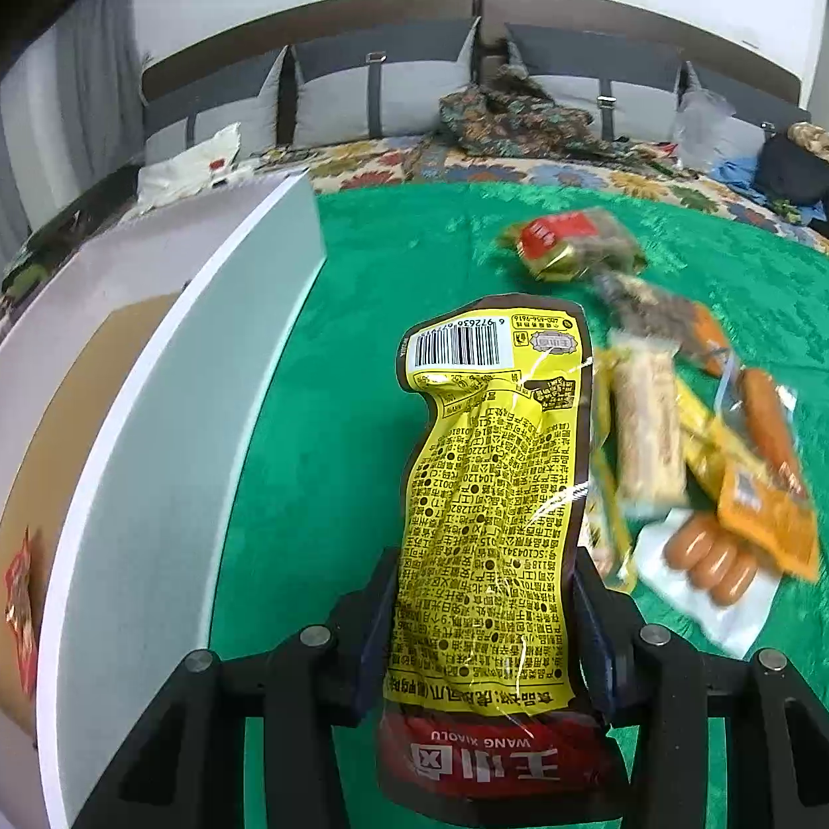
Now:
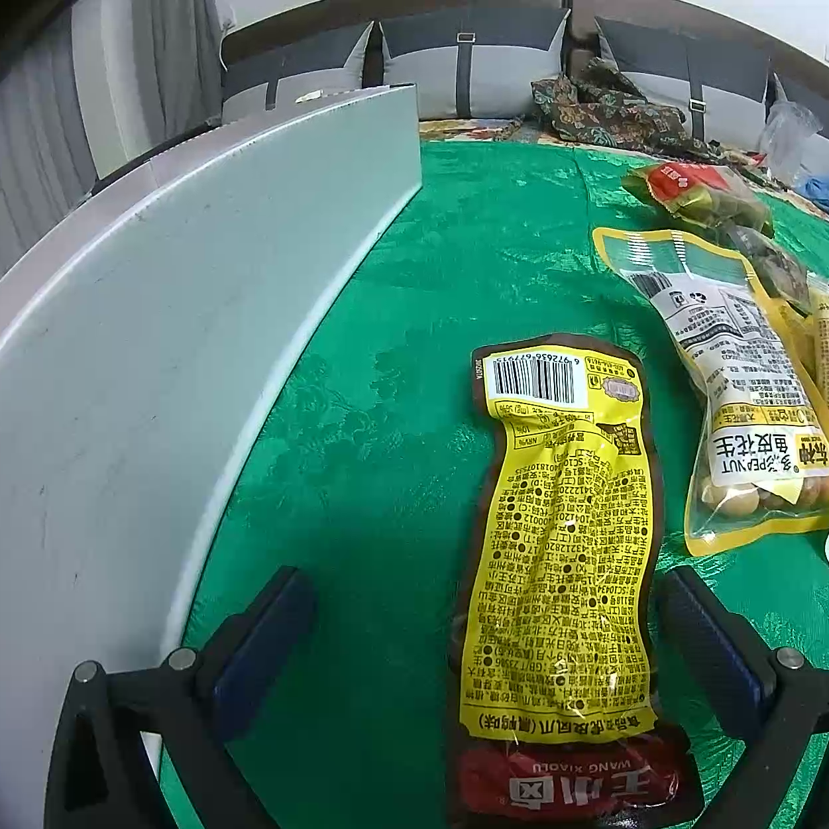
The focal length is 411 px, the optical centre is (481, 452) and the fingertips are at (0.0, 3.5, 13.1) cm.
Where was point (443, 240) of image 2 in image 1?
[341, 330]
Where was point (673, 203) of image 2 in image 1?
[538, 263]
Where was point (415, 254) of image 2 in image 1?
[319, 351]
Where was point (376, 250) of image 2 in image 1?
[289, 345]
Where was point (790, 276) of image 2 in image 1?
[643, 319]
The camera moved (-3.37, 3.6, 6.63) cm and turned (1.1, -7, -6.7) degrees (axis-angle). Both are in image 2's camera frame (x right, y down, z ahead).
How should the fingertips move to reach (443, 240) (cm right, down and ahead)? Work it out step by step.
In image 1: (341, 330)
Lens distortion: too large to triangulate
Depth by eye: about 22.7 cm
Right of the camera: about -2.3 cm
Down from the camera: about -13.0 cm
From the fingertips = (right, down, depth) - fingertips = (-2.3, -13.0, 22.7) - (0.0, 3.5, 13.1) = (-2.3, -16.5, 9.6) cm
Is that point where the fingertips would close? no
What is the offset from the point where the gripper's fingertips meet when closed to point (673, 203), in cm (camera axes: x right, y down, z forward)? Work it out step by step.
In image 1: (538, 263)
Lens distortion: too large to triangulate
Depth by eye: about 21.1 cm
Right of the camera: about 12.6 cm
Down from the camera: about -16.3 cm
From the fingertips = (right, down, depth) - fingertips = (12.6, -16.3, 21.1) - (0.0, 3.5, 13.1) = (12.6, -19.8, 8.0) cm
Is that point where the fingertips would close? no
